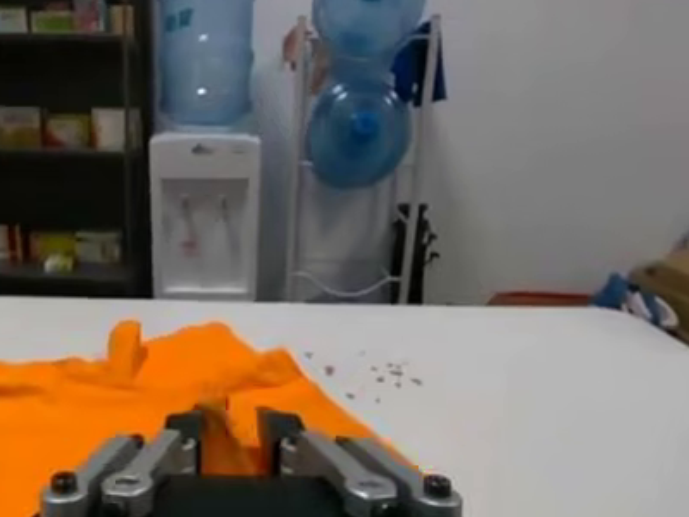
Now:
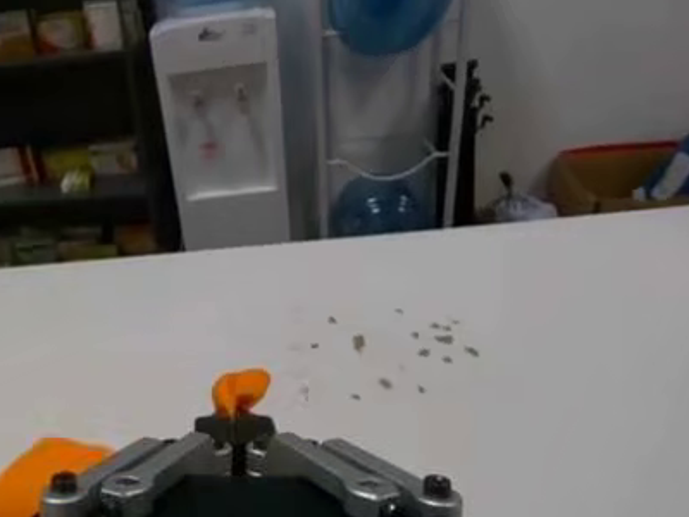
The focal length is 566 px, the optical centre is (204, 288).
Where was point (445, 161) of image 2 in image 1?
[397, 285]
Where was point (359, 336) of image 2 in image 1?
[329, 367]
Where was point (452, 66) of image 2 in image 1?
[406, 206]
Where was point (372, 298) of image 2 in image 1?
[340, 344]
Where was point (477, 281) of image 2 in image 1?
[423, 340]
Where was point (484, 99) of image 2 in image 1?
[432, 237]
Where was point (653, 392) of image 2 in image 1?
[548, 415]
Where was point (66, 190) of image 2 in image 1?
[48, 269]
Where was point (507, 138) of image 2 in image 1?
[451, 275]
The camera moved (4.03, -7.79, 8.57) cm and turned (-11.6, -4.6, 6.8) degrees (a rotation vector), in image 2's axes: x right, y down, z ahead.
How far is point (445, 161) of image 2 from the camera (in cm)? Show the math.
In image 1: (397, 285)
Lens distortion: small
With the camera's turn undone = (397, 285) rotated by (11.6, 4.6, -6.8) degrees = (446, 140)
Disparity in y = 140 − 161 = -21 px
Pixels from centre = 140 − 288 = -148 px
Depth = (focal length × move down − pixels from centre × move ahead) ÷ disparity = (566 × (-7.79) − (-148) × 8.57) ÷ (-21) = (-4409.14 − (-1268.36)) ÷ (-21) = -3140.78 ÷ (-21) = 149.6 cm
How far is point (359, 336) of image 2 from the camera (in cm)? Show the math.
In image 1: (329, 367)
Lens distortion: small
With the camera's turn undone = (329, 367) rotated by (11.6, 4.6, -6.8) degrees = (379, 234)
Disparity in y = 234 − 336 = -102 px
Pixels from centre = 234 − 288 = -54 px
Depth = (focal length × move down − pixels from centre × move ahead) ÷ disparity = (566 × (-7.79) − (-54) × 8.57) ÷ (-102) = (-4409.14 − (-462.78)) ÷ (-102) = -3946.36 ÷ (-102) = 38.7 cm
